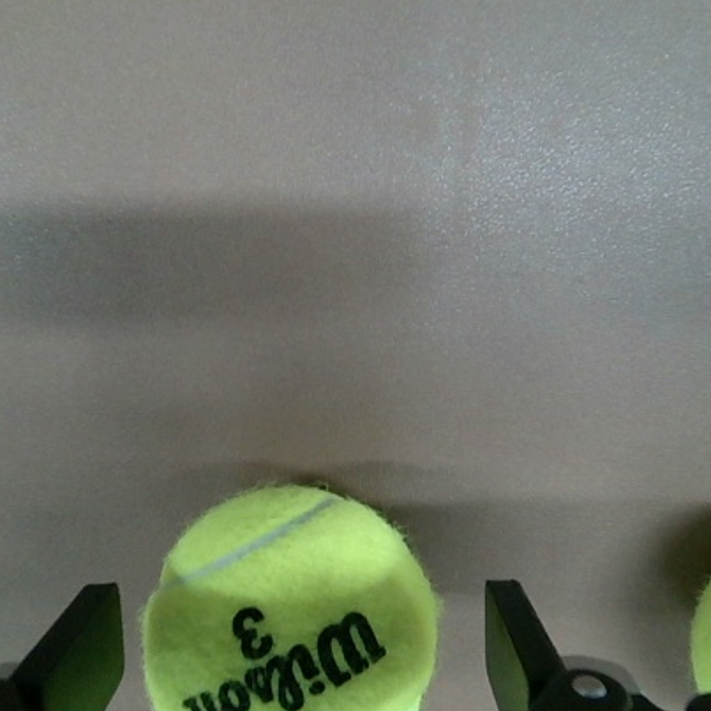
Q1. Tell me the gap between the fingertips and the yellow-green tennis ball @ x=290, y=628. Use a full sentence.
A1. Measured at the fingertips, my distance to the yellow-green tennis ball @ x=290, y=628 is 27 mm.

